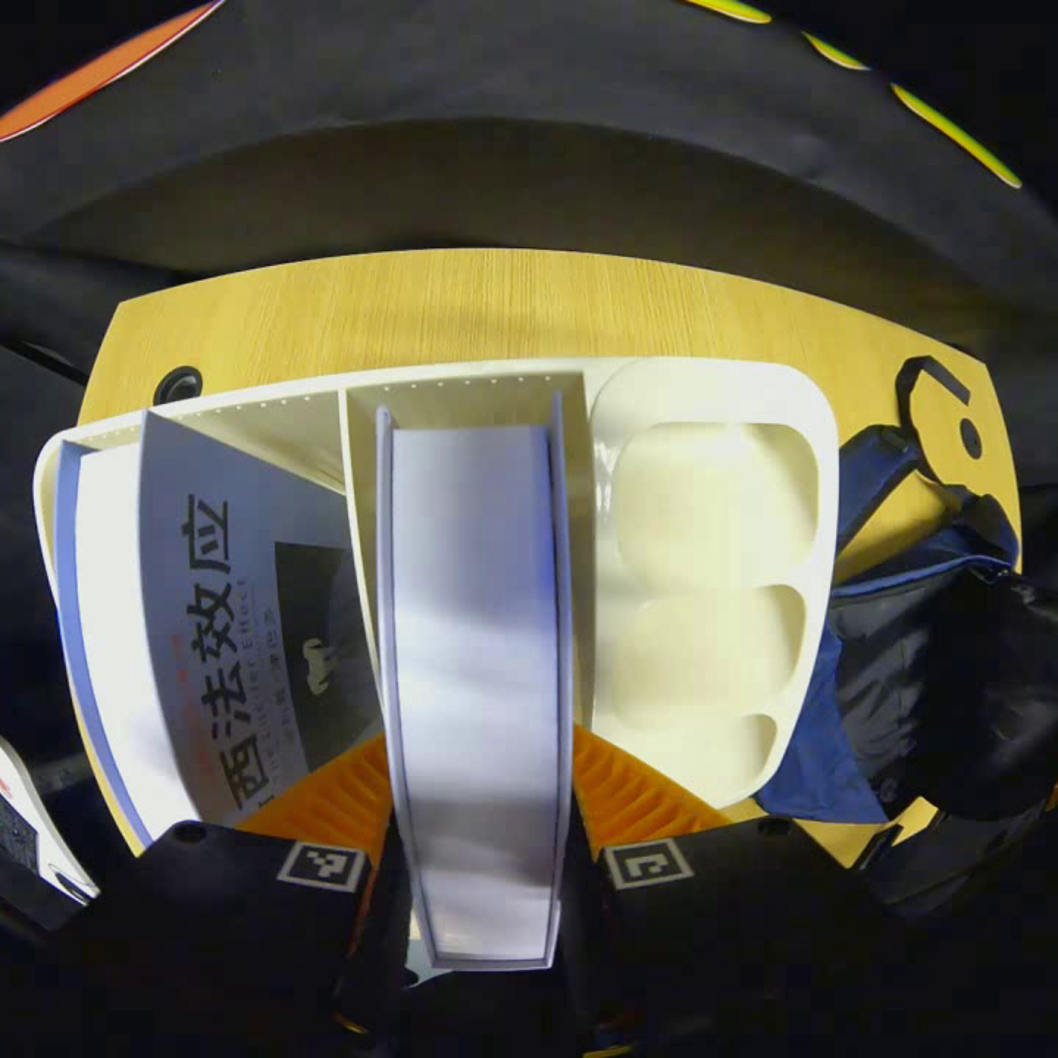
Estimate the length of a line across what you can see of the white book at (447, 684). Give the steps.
Actual span ≈ 4.2 cm
Edge pixels: (379, 686), (572, 682)
Span in pixels = sqrt((572 - 379)^2 + (686 - 682)^2) = 193 px
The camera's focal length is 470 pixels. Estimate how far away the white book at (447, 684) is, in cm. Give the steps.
Distance = focal length * actual span / span in pixels = 470 * 4.2 / 193 = 10.2 cm
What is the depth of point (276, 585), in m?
0.143
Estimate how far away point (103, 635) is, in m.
0.080
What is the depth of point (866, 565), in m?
0.282
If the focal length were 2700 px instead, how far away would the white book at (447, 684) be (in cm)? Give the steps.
Distance = focal length * actual span / span in pixels = 2700 * 4.2 / 193 = 58.8 cm
